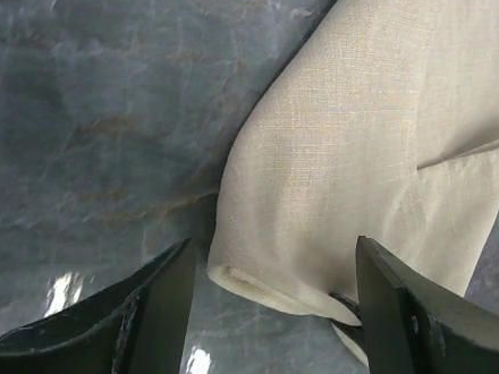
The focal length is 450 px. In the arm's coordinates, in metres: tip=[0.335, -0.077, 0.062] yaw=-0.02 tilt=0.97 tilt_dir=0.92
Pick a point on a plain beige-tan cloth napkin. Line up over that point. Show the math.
Plain beige-tan cloth napkin: pixel (388, 136)
Where the gripper would land: (192, 224)
Error right in the image ≈ 0.117 m
Error up in the image ≈ 0.035 m
Image right, in the arm's axes = (cos(yaw), sin(yaw)) = (cos(-0.02), sin(-0.02)) = (1.000, -0.020)
Image up, in the arm's axes = (-sin(yaw), cos(yaw)) = (0.020, 1.000)
Move = error right × image right + error up × image up = 0.117 × (1.000, -0.020) + 0.035 × (0.020, 1.000) = (0.118, 0.033) m
New position = tip + move = (0.335, -0.077) + (0.118, 0.033) = (0.453, -0.044) m
Distance to move = √(0.118² + 0.033²) = 0.123 m
Lined up to begin with (within 0.02 m)? 0.123 ≥ 0.02, so no
